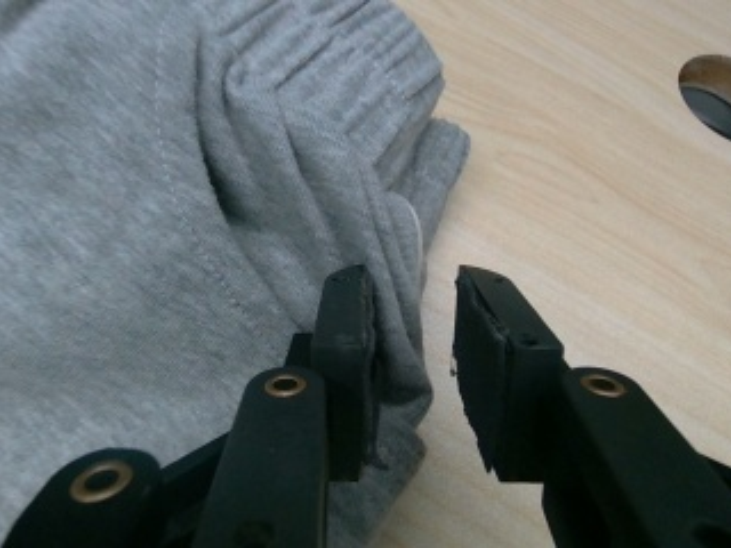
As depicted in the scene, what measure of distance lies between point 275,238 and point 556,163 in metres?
0.117

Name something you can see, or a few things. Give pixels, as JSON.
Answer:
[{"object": "cloth", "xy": [396, 309]}]

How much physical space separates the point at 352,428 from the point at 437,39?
0.557 ft

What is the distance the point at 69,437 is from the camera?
8.3cm

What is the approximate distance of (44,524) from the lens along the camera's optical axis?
0.050m

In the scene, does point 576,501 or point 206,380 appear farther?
point 206,380

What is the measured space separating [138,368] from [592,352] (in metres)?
0.120

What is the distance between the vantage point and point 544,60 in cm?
19.6

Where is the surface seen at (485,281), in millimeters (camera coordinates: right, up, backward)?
(23, -2, -93)

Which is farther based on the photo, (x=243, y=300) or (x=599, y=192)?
(x=599, y=192)

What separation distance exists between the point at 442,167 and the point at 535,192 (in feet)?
0.185

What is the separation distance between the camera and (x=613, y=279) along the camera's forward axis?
15.5cm

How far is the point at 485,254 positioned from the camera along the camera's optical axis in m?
0.153

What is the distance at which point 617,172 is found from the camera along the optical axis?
0.175m

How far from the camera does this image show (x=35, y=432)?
0.269 feet

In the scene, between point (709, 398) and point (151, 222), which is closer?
point (151, 222)

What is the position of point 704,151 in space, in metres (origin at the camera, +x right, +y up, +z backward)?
(0.128, 0.046, -0.184)

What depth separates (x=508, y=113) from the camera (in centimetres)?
18.1
